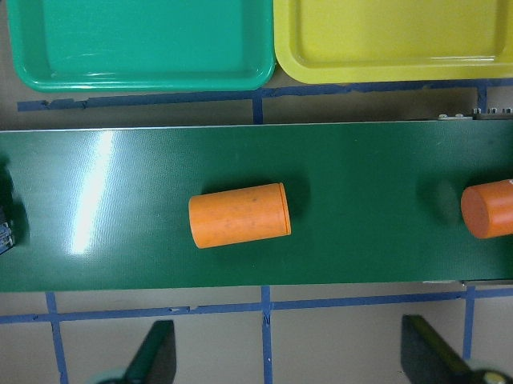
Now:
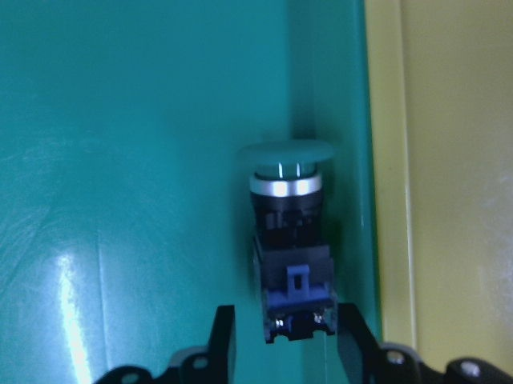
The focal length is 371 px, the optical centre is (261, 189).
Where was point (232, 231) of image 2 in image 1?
out of view
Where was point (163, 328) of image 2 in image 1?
[174, 13]
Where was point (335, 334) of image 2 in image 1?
on the gripper
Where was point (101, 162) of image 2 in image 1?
out of view
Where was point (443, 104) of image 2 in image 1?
out of view
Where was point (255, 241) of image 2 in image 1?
out of view
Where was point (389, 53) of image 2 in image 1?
out of view
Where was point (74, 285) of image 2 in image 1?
out of view
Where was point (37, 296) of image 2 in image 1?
out of view
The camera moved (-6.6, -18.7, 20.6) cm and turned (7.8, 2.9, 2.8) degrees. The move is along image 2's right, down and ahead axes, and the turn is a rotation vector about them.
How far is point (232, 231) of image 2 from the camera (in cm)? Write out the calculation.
In image 1: out of view, so can't triangulate
Depth ≈ 17.8 cm
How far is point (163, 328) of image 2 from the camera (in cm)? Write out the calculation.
In image 1: (174, 13)
Lens distortion: small
Without the rotation = (174, 13) rotated by (-7.8, -2.9, -2.8) degrees = (152, 74)
Disparity in y = 74 - 328 = -254 px
Pixels from centre = 74 - 189 = -115 px
Depth = (focal length * move down - pixels from centre * move ahead) / disparity = (371 * (-18.7) - (-115) * 20.6) / (-254) = (-6937.7 - (-2369)) / (-254) = -4568.7 / (-254) = 18.0 cm
